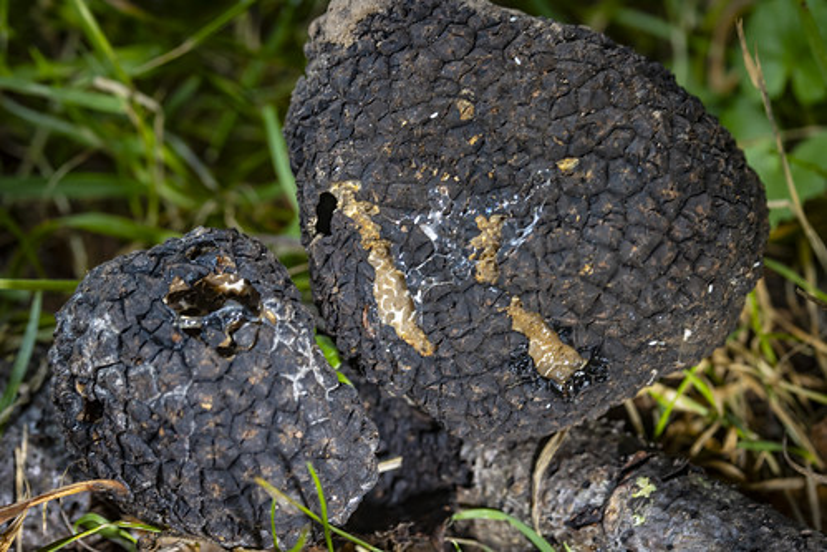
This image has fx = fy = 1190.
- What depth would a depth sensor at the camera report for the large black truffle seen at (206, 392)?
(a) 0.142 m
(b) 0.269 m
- (a)
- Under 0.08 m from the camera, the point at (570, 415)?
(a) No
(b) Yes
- (a)
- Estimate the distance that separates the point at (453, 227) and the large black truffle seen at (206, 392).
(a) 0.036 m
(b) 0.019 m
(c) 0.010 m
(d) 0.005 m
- (a)
